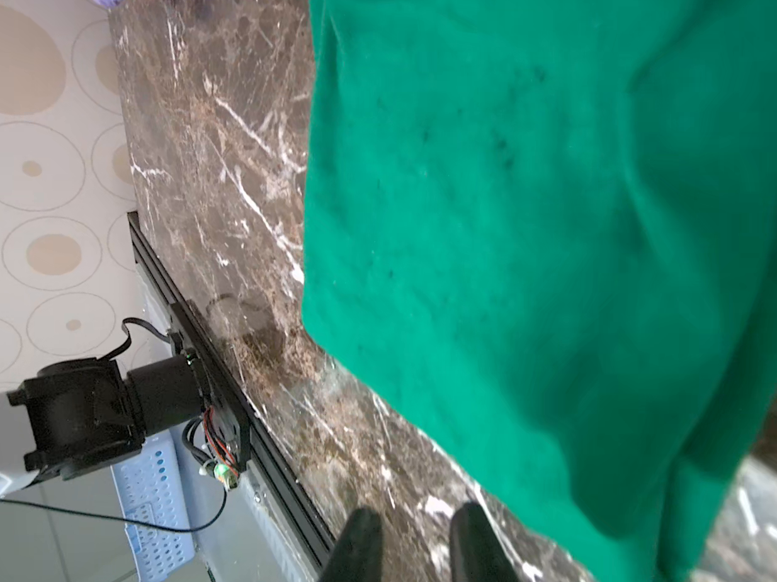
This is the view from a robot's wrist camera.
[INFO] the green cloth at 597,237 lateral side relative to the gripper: right
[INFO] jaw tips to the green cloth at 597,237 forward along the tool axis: 0.9 inches
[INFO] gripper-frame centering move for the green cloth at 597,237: right 1.5 inches; up 2.2 inches
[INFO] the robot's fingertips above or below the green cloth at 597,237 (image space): below
